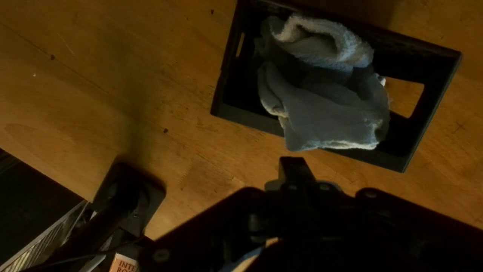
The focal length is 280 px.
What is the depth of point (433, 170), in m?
0.312
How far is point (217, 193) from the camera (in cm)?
35.3
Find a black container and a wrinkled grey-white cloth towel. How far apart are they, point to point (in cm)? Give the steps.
Black container: at (411, 59), depth ~ 19.5 cm
Wrinkled grey-white cloth towel: at (316, 52), depth ~ 17.8 cm
Difference in the image plane ~ 7.2 cm
Depth difference = 19.5 - 17.8 = 1.7 cm
Straight-line distance = sqrt(difference in the image plane**2 + depth difference**2) = sqrt(7.2**2 + 1.7**2) = 7.4 cm
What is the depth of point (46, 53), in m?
0.322
